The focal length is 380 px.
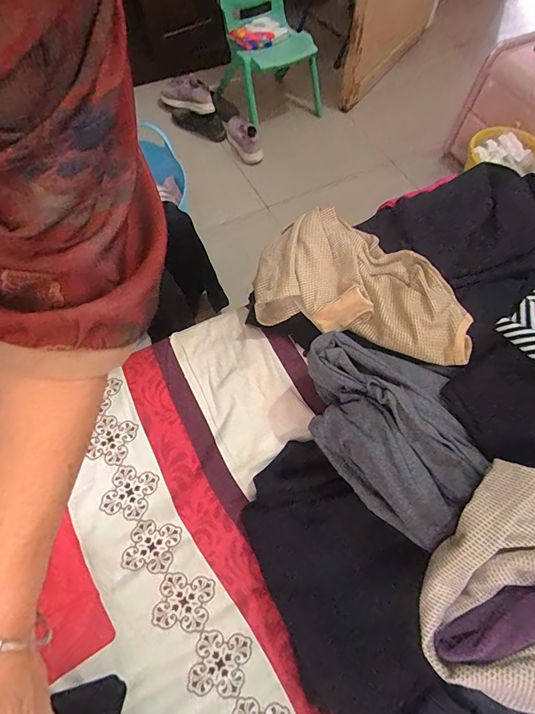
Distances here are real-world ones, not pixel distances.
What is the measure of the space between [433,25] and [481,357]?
6.781 ft

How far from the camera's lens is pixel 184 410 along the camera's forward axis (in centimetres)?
61.9

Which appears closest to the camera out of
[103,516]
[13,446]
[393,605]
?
[13,446]

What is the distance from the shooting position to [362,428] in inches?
19.29

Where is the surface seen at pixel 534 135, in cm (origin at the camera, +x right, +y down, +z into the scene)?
(98.6, -81.9, 136.9)

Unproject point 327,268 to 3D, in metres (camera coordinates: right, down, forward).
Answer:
(0.101, -0.150, 0.642)

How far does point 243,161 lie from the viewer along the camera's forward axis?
1.531 meters

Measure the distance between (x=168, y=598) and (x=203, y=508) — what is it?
0.115 m

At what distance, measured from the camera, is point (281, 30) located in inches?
55.75

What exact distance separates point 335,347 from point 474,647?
1.197 ft

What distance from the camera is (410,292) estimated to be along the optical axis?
60.7 cm

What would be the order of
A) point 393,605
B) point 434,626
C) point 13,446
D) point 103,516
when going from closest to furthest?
point 13,446 < point 434,626 < point 393,605 < point 103,516

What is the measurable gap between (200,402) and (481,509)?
41.2cm

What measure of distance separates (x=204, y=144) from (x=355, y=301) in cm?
134.7

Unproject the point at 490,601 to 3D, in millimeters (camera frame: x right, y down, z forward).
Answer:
(238, 260, 410)

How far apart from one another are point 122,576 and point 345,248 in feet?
1.918

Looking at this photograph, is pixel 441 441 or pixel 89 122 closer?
pixel 89 122

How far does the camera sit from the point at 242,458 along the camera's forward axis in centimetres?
59.7

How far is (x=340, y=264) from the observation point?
25.17 inches

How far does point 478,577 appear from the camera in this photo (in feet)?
1.371

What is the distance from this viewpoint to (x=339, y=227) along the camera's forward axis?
674 millimetres

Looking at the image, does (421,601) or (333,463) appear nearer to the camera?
(421,601)

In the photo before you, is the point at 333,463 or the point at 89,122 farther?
the point at 333,463
